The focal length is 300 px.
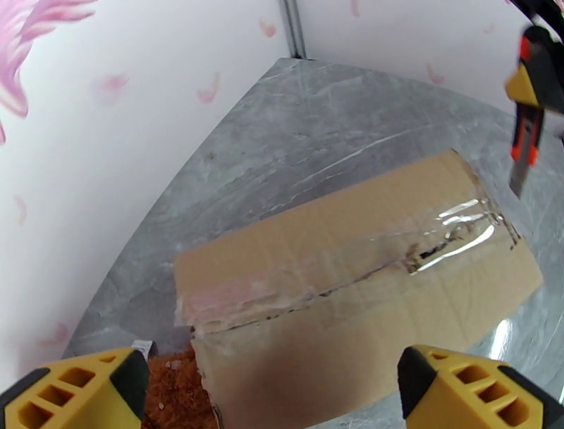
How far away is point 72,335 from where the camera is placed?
0.354 metres

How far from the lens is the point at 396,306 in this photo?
5.92 inches

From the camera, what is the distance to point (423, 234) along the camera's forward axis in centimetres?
16.9

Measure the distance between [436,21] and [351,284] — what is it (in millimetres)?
593

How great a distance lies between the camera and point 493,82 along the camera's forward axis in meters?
0.445

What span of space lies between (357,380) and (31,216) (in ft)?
1.252

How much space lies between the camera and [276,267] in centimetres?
17.7

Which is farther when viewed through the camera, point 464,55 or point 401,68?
point 401,68

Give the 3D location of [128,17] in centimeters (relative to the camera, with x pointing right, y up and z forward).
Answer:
(-20.1, 27.8, 28.9)

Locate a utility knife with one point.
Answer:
(525, 135)

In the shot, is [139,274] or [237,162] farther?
[237,162]

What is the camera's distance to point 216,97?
0.509 m

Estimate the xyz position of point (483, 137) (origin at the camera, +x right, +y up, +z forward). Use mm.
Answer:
(368, 148, 404)

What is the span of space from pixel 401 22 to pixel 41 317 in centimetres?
84.3

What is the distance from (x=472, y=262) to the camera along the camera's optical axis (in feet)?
0.501

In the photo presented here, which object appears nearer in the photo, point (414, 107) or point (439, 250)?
point (439, 250)

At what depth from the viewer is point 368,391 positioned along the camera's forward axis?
5.11 inches

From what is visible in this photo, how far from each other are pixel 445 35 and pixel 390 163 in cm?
35.5
